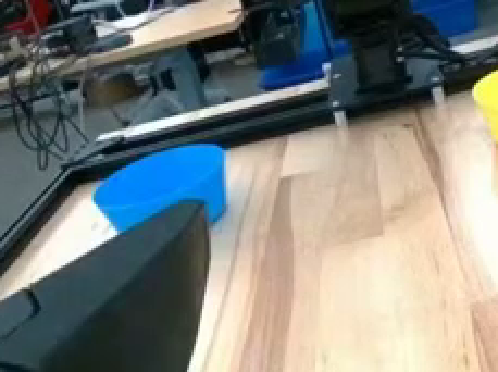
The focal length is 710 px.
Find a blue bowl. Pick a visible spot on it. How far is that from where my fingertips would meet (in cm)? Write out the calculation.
Where the fingertips would meet: pixel (406, 238), depth ~ 11.0 cm
Blue bowl: pixel (177, 175), depth ~ 65.4 cm
Ahead = object depth - fingertip depth = 65.4 - 11.0 = 54.4 cm
Right of the fingertips ~ -16.2 cm
Down from the fingertips ~ 3.6 cm
Total distance = sqrt(ahead**2 + right**2 + down**2) = sqrt(54.4**2 + (-16.2)**2 + 3.6**2) = 56.9 cm
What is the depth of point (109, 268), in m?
0.080
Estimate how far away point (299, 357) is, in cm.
40.8
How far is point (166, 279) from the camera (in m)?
0.086
